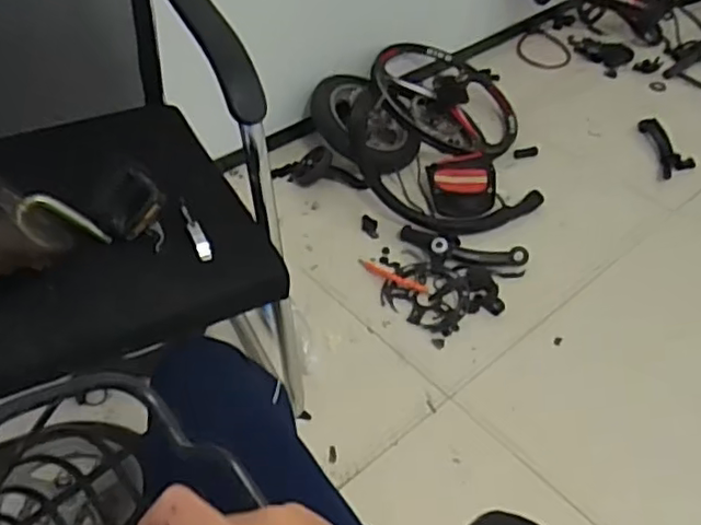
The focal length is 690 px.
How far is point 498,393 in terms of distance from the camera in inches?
49.38

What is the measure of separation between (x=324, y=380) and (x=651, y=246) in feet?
2.450

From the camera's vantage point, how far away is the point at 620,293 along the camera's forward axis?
4.311ft

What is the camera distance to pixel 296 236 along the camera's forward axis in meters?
1.463

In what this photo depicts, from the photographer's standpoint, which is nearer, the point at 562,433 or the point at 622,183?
the point at 562,433

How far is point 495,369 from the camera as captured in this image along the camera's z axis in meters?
1.274

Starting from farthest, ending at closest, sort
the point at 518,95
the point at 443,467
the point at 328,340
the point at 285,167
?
the point at 518,95
the point at 285,167
the point at 328,340
the point at 443,467

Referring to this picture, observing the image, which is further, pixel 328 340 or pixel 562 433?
pixel 328 340

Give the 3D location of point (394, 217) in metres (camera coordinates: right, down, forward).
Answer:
(0.099, -0.101, 1.529)

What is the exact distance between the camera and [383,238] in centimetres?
150.0

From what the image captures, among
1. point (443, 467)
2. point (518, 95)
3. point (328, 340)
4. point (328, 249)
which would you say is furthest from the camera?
point (518, 95)

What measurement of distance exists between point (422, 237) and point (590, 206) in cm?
40.9

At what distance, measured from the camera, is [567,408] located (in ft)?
3.836

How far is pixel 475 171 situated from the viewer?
1.547m

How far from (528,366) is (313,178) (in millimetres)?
655

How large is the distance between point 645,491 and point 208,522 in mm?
913

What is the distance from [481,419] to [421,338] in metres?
0.187

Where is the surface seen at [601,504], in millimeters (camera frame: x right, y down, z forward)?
(394, 380, 1074)

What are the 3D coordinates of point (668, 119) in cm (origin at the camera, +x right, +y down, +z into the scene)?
(85.0, -38.2, 183.1)

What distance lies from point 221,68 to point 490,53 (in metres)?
1.478

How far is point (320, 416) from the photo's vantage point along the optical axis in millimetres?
1182

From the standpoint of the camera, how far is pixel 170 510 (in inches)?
11.78

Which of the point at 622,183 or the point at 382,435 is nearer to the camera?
the point at 382,435
